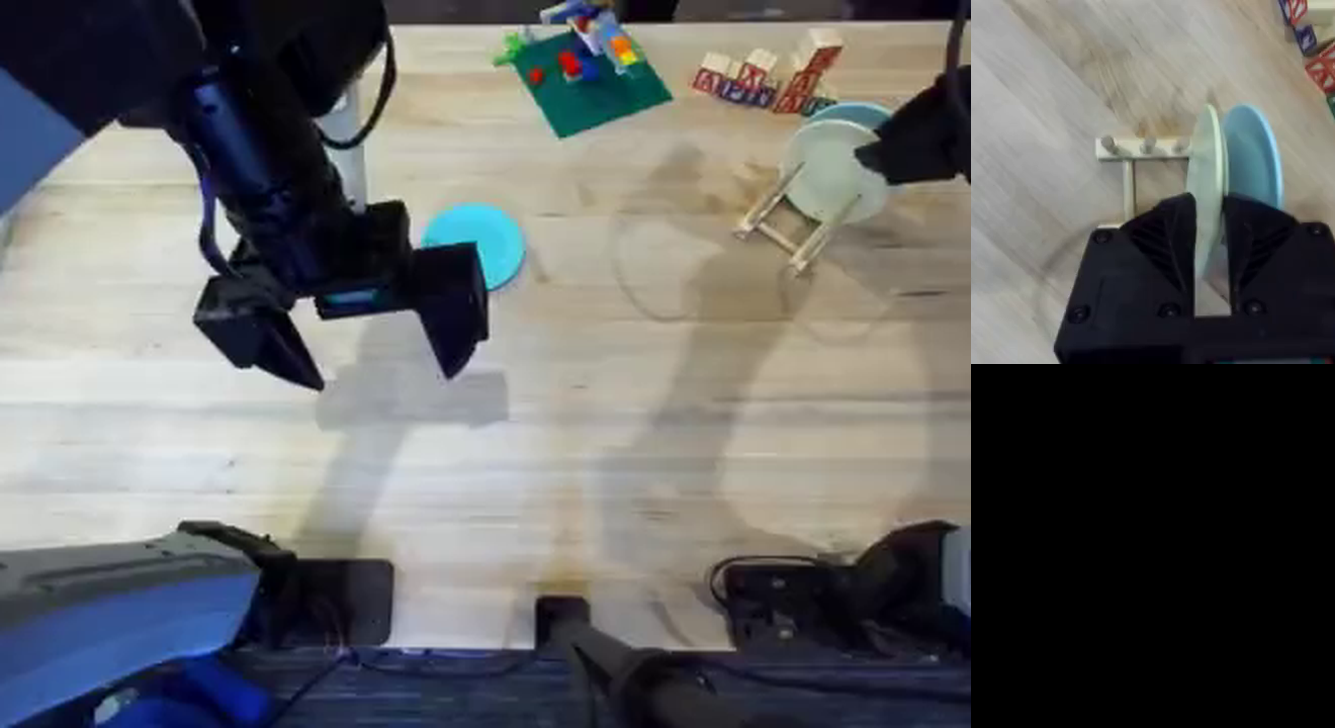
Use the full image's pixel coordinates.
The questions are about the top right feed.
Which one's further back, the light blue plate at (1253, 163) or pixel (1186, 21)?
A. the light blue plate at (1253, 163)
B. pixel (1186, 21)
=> B
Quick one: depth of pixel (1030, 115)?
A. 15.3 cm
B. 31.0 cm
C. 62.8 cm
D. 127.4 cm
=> B
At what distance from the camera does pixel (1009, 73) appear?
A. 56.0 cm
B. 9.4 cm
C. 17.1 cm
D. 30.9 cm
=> D
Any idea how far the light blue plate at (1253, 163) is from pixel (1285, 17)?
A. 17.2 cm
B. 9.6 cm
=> A
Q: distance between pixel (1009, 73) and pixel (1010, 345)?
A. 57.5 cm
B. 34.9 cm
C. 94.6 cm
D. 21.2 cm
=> D
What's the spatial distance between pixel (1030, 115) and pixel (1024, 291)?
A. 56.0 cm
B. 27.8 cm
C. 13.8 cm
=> C
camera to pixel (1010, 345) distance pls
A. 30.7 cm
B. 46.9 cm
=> A
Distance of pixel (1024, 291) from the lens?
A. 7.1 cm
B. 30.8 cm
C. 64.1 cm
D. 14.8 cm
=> B
